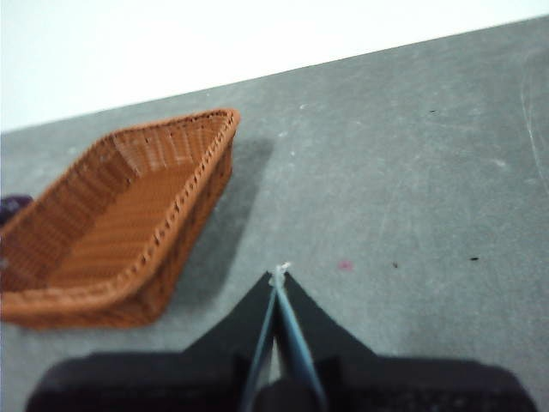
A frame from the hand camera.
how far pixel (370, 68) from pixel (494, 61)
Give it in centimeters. 17.9 cm.
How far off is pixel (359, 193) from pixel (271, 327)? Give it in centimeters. 27.1 cm.
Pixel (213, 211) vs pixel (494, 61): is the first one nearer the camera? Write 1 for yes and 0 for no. 1
